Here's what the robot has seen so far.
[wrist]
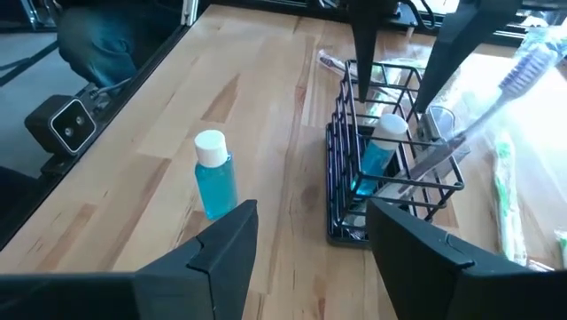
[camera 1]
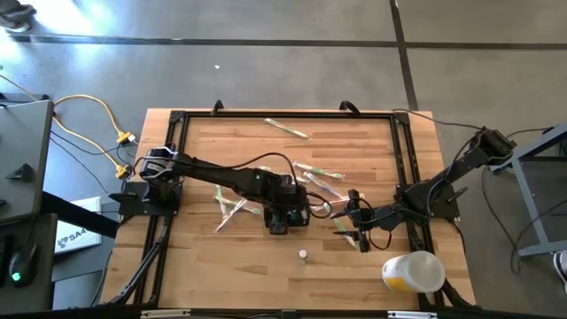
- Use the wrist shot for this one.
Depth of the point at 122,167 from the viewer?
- 30.0 centimeters.
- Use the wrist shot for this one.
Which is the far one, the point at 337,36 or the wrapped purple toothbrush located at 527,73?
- The point at 337,36.
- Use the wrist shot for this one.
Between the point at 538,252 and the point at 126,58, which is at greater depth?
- The point at 126,58.
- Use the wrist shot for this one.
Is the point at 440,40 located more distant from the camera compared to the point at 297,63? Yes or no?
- No.
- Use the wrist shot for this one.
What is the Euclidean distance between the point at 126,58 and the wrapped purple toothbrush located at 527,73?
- 112.0 centimeters.
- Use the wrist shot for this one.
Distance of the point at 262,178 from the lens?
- 30.6 centimeters.
